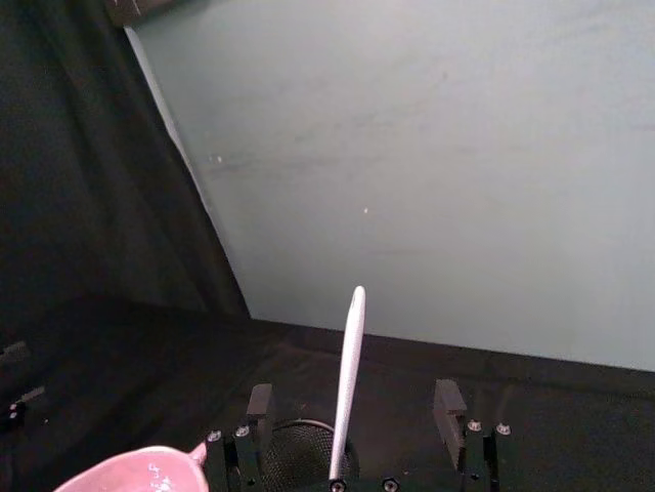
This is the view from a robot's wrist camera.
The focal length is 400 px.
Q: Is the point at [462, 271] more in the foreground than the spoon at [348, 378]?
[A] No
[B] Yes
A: A
